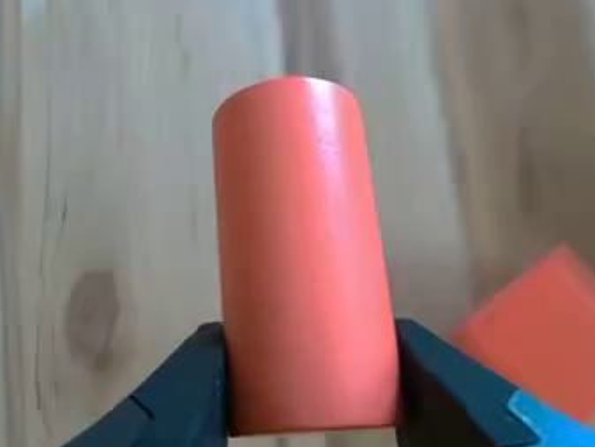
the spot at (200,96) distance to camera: 18.0 cm
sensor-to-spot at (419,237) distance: 16.4 cm
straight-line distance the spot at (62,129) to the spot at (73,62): 2.4 cm
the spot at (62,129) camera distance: 18.3 cm
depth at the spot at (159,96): 18.2 cm
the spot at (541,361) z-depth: 12.7 cm
